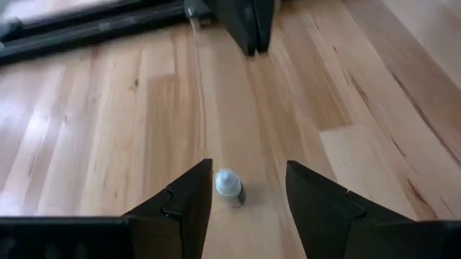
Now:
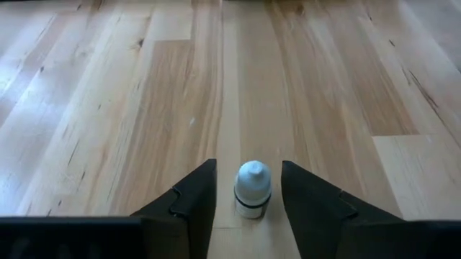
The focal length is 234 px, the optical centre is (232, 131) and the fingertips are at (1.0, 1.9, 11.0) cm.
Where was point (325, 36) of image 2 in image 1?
[281, 51]
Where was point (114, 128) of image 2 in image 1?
[130, 158]
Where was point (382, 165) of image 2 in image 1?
[326, 154]
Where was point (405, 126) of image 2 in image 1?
[343, 119]
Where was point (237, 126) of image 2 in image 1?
[219, 141]
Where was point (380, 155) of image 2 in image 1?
[325, 147]
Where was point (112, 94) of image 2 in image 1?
[123, 131]
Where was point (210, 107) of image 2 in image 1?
[197, 129]
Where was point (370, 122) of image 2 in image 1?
[317, 120]
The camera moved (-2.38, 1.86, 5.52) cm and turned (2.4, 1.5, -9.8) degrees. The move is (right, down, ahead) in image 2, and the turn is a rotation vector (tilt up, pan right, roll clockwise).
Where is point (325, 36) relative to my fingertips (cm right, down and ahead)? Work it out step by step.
Same point in image 1: (281, 51)
Lens distortion: small
Without the rotation = (281, 51) rotated by (-2.4, -1.5, 9.8) degrees = (286, 71)
Disparity in x = 286 - 325 = -39 px
Pixels from centre = 286 - 232 = 54 px
Depth = (focal length * move right - pixels from centre * move ahead) / disparity = (234 * (-2.38) - 54 * 5.52) / (-39) = (-556.92 - 298.08) / (-39) = -855 / (-39) = 21.9 cm
Right of the camera = (x - centre x) * depth / focal length = (325 - 232) * 21.9 / 234 = 8.7 cm
Down from the camera = (y - centre y) * depth / focal length = (36 - 131) * 21.9 / 234 = -8.9 cm
Offset = (right, down, depth) - fingertips = (8.7, -8.9, 21.9) - (1.0, 1.9, 11.0) = (7.7, -10.8, 10.9) cm
Between the fingers? no
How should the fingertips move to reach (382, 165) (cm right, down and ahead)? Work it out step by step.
Same point in image 1: (326, 154)
Lens distortion: small
Without the rotation = (326, 154) rotated by (-2.4, -1.5, 9.8) degrees = (313, 179)
Disparity in x = 313 - 382 = -69 px
Pixels from centre = 313 - 232 = 81 px
Depth = (focal length * move right - pixels from centre * move ahead) / disparity = (234 * (-2.38) - 81 * 5.52) / (-69) = (-556.92 - 447.12) / (-69) = -1004.04 / (-69) = 14.6 cm
Right of the camera = (x - centre x) * depth / focal length = (382 - 232) * 14.6 / 234 = 9.4 cm
Down from the camera = (y - centre y) * depth / focal length = (165 - 131) * 14.6 / 234 = 2.1 cm
Offset = (right, down, depth) - fingertips = (9.4, 2.1, 14.6) - (1.0, 1.9, 11.0) = (8.4, 0.2, 3.6) cm
Between the fingers? no
